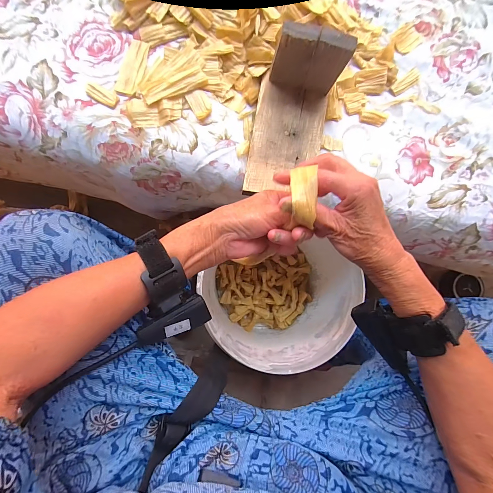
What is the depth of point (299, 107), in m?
0.269
